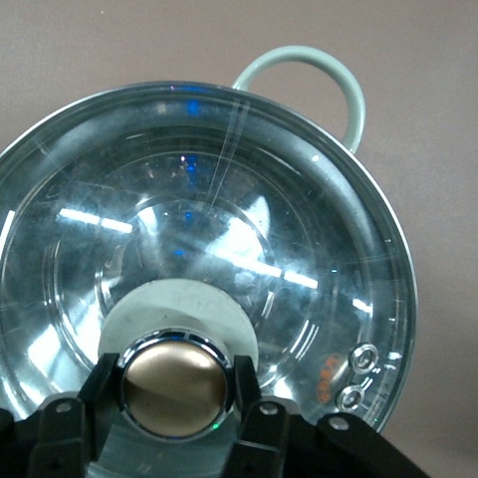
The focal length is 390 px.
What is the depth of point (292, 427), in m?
0.113
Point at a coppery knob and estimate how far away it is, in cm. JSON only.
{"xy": [174, 387], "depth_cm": 14.1}
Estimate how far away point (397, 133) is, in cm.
30.9
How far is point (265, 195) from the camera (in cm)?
19.7
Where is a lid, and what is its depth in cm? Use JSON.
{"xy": [176, 249], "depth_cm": 20.1}
